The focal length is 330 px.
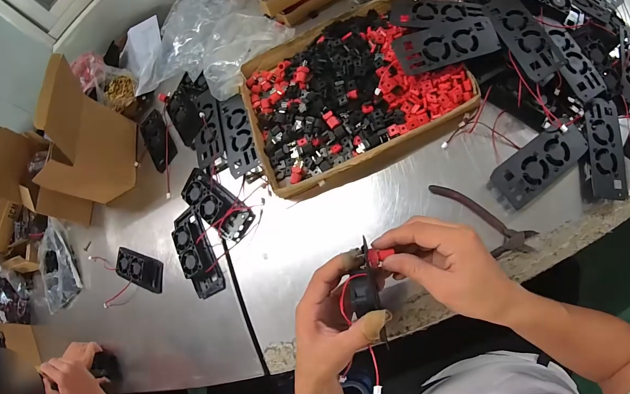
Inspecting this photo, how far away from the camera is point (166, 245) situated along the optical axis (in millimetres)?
531

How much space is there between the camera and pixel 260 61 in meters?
0.519

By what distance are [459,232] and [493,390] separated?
0.823ft

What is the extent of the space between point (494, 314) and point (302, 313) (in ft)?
0.586

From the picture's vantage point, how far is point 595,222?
12.14 inches

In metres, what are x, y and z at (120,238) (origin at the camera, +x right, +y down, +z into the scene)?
(-0.396, 0.086, 0.579)

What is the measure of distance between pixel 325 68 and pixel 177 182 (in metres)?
0.318

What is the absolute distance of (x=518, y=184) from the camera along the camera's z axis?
0.347m

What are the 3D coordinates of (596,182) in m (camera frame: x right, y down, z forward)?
(0.347, -0.015, 0.300)

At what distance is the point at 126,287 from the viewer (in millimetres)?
546

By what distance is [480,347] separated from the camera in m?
0.474

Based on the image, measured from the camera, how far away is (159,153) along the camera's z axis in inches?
22.13

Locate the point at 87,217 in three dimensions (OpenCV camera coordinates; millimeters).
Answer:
(-541, 53, 644)

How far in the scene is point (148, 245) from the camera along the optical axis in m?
0.547

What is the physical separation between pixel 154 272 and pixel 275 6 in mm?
502

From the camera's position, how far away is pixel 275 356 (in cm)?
42.5
